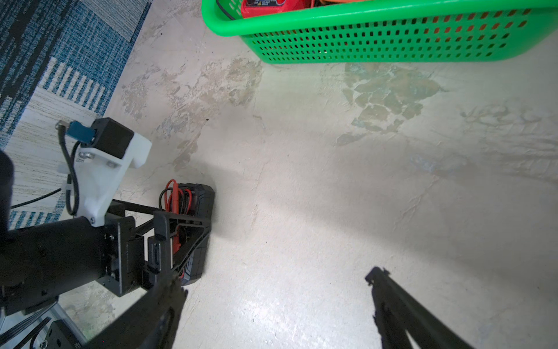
Estimate how much forward motion is left before the fingertips draw level with the green basket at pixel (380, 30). (in inches) Number only.
6.1
camera image wise should i go up or down to be aiming at the green basket
up
How far sideways must you move the gripper to be aligned with the green basket, in inches? Number only. Use signs: + is right.
3.8
